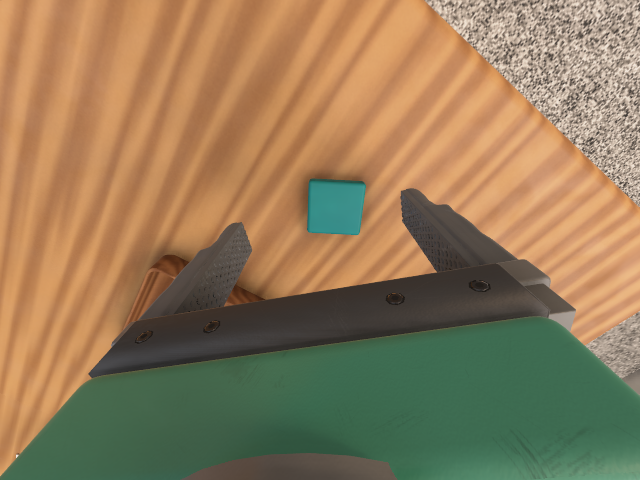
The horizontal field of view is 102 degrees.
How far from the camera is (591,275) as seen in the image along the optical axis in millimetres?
268

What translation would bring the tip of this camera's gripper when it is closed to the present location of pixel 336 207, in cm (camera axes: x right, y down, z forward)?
(1.3, -1.5, 3.9)

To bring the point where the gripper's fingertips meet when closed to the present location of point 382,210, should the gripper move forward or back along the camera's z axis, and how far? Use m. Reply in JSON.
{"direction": "forward", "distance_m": 0.053}

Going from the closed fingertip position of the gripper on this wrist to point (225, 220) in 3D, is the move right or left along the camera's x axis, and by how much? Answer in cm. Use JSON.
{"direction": "left", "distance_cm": 9.0}

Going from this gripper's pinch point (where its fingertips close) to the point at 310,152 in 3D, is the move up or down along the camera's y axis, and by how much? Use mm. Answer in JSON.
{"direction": "up", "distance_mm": 59}

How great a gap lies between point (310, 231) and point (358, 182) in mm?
60

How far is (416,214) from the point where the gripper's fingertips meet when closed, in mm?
66

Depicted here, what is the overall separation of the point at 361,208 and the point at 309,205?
0.04 meters

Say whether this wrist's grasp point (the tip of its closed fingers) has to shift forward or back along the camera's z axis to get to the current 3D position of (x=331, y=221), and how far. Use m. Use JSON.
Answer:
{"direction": "forward", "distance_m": 0.045}

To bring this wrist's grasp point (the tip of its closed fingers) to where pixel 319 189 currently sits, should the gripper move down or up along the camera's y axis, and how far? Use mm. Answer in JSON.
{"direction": "up", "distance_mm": 29}

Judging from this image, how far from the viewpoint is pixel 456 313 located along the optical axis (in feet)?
0.19

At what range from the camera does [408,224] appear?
0.550 ft

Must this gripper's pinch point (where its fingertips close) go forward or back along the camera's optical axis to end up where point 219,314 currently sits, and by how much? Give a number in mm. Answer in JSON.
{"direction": "back", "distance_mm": 108}

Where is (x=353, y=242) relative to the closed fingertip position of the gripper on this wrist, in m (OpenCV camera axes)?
(0.031, 0.015, 0.068)

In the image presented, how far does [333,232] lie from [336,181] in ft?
0.15

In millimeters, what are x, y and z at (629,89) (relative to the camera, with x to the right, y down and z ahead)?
(956, -465, 811)

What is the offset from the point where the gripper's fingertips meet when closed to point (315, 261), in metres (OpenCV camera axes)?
(-0.006, 0.034, 0.079)

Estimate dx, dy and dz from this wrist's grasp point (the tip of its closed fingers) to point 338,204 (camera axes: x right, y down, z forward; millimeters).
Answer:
(14, -18, 38)

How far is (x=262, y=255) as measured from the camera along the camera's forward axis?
261mm

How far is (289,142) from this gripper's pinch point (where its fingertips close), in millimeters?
76
